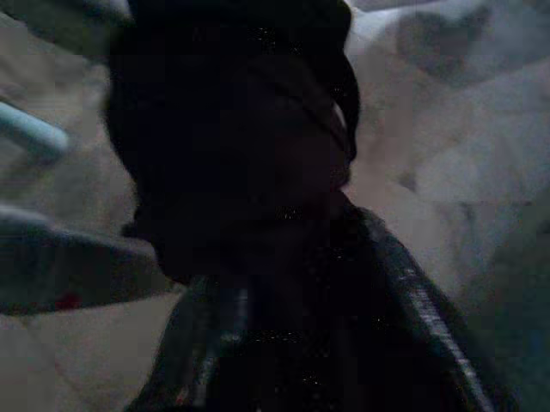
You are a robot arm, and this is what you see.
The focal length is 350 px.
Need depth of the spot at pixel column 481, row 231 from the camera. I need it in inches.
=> 30.3
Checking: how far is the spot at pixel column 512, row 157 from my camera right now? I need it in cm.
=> 82.2
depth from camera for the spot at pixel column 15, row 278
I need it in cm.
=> 26.3
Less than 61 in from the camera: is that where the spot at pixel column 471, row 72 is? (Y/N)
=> Y
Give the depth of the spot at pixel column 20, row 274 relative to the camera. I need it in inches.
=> 10.4
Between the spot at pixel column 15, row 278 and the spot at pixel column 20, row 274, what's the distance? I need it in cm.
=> 0.4
